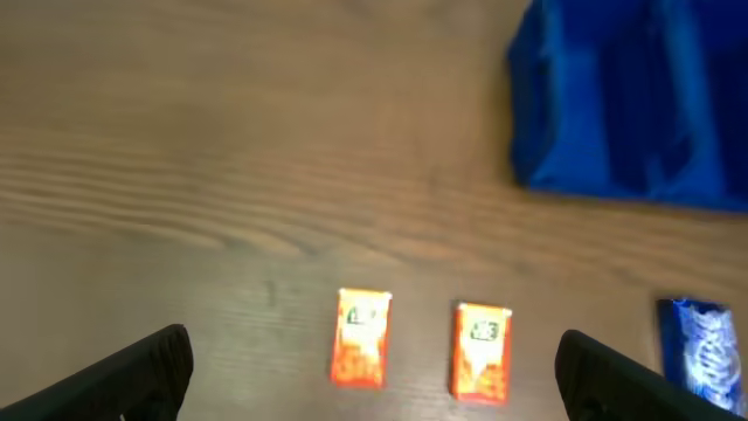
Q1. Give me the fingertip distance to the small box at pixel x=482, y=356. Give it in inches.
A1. About 7.5in from the small box at pixel x=482, y=356.

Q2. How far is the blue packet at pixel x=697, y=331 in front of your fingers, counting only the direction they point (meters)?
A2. The blue packet at pixel x=697, y=331 is 0.139m ahead.

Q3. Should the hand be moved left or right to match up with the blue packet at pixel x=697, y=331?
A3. Right for the blue packet at pixel x=697, y=331.

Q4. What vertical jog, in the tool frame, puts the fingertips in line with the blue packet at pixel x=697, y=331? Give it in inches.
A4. Move the gripper 4.5in down.

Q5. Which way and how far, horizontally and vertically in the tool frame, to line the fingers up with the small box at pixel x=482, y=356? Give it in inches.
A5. It's 2.8in right and 5.1in down in the gripper's frame.

